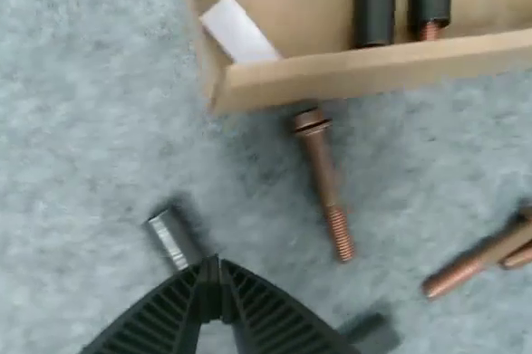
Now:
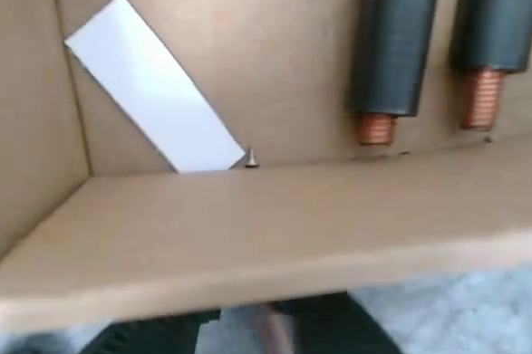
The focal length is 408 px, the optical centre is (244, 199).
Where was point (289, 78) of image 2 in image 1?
[317, 36]
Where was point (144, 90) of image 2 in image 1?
[238, 44]
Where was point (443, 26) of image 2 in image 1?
[400, 5]
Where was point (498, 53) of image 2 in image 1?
[430, 12]
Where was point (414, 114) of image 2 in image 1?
[390, 45]
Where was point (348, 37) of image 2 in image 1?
[348, 13]
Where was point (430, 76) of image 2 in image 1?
[396, 33]
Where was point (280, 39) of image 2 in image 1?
[310, 15]
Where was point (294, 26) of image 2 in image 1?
[317, 8]
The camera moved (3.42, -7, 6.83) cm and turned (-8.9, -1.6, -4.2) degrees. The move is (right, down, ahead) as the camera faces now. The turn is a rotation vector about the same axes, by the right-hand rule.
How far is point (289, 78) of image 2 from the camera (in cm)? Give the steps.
Same point in image 1: (317, 36)
Lens distortion: small
With the camera's turn undone = (317, 36) rotated by (8.9, 1.6, 4.2) degrees = (350, -37)
Disparity in y = -37 − 78 = -115 px
Pixels from centre = -37 − 199 = -236 px
Depth = (focal length × move down − pixels from centre × move ahead) ÷ disparity = (408 × (-7) − (-236) × 6.83) ÷ (-115) = (-2856 − (-1611.88)) ÷ (-115) = -1244.12 ÷ (-115) = 10.8 cm
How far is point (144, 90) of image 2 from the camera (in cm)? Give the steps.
Same point in image 1: (238, 44)
Lens distortion: small
With the camera's turn undone = (238, 44) rotated by (8.9, 1.6, 4.2) degrees = (264, -33)
Disparity in y = -33 − 90 = -123 px
Pixels from centre = -33 − 199 = -232 px
Depth = (focal length × move down − pixels from centre × move ahead) ÷ disparity = (408 × (-7) − (-232) × 6.83) ÷ (-123) = (-2856 − (-1584.56)) ÷ (-123) = -1271.44 ÷ (-123) = 10.3 cm
